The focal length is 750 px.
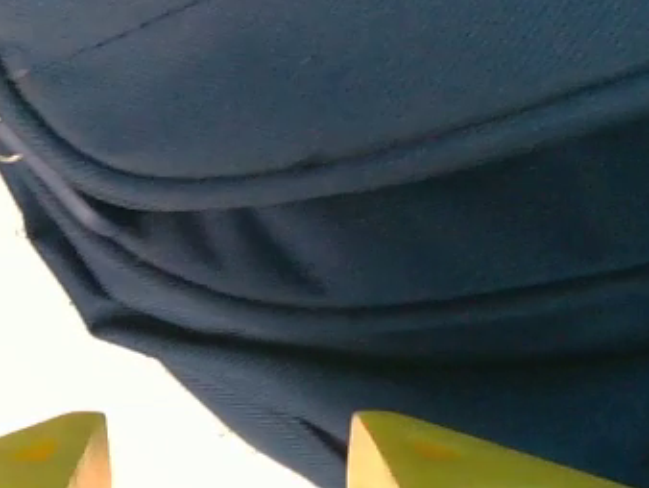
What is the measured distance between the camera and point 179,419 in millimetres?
214

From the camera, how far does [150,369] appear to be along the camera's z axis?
21.5 cm

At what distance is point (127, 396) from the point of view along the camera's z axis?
0.708 feet

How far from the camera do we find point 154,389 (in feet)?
0.704

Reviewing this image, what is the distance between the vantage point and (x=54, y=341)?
0.218 m
